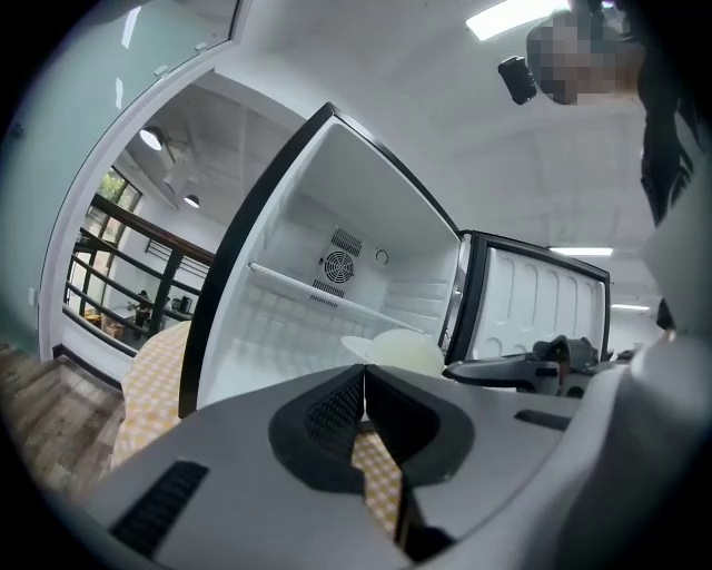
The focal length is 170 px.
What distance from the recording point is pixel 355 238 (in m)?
0.453

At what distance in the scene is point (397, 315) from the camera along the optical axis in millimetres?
438

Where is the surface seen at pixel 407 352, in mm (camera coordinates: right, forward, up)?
(50, 159, -69)

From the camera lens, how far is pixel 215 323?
13.2 centimetres

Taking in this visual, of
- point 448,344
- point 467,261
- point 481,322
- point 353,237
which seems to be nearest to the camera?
point 481,322

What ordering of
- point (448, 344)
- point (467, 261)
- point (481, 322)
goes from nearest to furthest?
point (481, 322), point (448, 344), point (467, 261)

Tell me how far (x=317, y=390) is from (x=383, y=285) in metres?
0.448

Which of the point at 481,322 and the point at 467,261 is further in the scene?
the point at 467,261

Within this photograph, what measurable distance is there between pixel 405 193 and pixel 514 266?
0.291m

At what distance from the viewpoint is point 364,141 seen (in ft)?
0.708

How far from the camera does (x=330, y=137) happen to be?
21.5 centimetres

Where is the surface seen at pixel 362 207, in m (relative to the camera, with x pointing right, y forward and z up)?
(0.009, 0.375, 0.180)

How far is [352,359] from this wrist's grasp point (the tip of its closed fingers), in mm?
388

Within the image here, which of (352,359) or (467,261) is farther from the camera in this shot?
(352,359)

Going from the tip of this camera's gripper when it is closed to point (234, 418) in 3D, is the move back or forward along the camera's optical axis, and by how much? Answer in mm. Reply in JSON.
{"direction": "back", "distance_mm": 65}

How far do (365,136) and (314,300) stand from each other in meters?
0.350

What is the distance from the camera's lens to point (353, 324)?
1.510 feet

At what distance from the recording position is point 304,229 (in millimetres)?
378

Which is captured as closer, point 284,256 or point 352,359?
point 284,256

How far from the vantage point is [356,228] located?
1.485ft

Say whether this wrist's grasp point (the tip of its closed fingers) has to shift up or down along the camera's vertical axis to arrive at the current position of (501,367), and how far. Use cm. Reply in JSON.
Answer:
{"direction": "down", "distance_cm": 2.2}

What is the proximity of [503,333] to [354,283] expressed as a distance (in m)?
0.370

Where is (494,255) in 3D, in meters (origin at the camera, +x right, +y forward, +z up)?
(0.303, 0.312, 0.064)

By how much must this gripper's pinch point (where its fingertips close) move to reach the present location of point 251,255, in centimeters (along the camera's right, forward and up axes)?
(-12.7, 5.9, 8.6)

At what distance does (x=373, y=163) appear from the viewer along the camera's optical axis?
9.80 inches

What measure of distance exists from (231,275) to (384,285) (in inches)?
16.57

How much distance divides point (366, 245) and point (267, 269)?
321 millimetres
